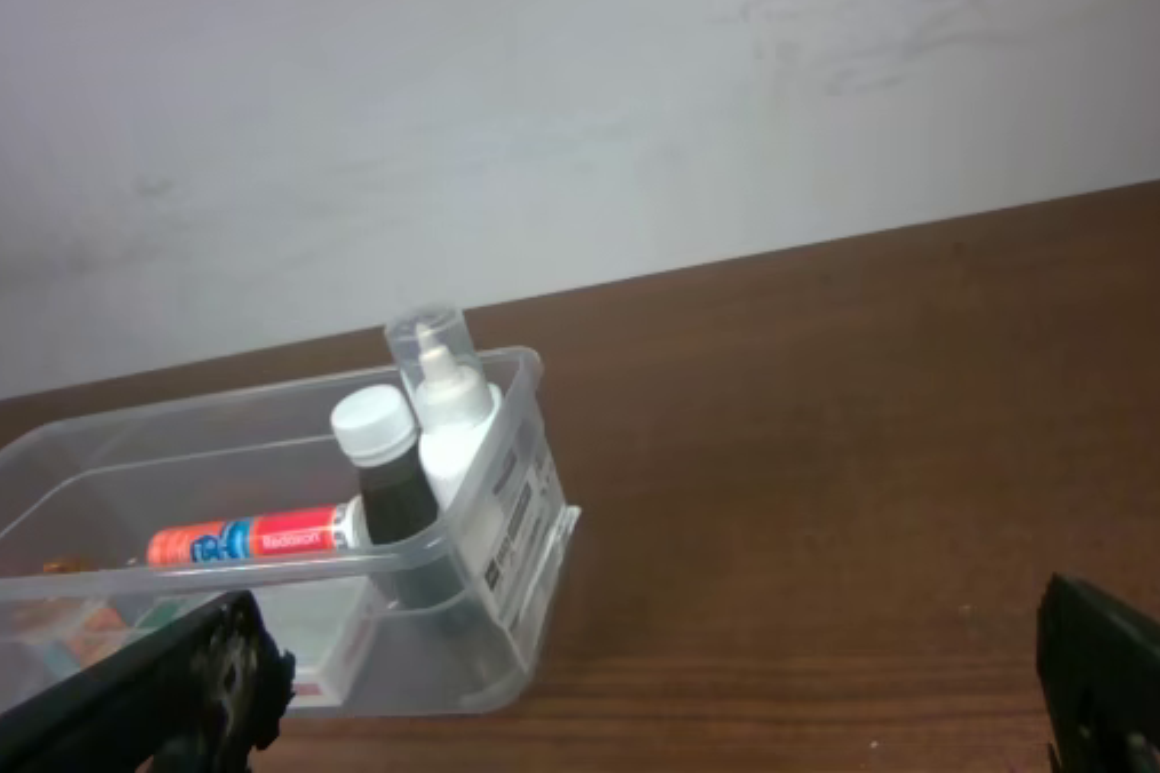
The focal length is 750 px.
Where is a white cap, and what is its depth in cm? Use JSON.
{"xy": [371, 419], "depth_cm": 28.4}
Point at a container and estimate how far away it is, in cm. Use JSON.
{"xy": [108, 476], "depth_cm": 42.7}
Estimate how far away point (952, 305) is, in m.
0.462
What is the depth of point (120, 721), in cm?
6.6
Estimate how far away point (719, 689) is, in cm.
27.5
